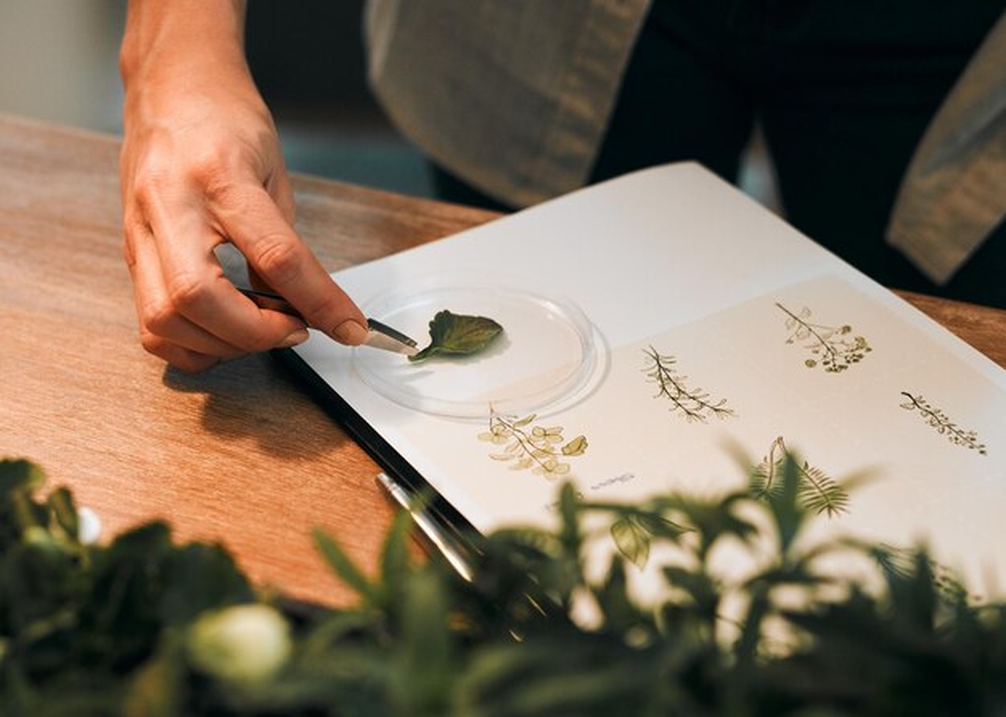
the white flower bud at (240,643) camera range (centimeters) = 45
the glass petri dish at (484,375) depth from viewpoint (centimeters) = 72
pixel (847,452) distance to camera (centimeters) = 68
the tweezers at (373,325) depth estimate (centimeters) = 73
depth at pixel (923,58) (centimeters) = 96
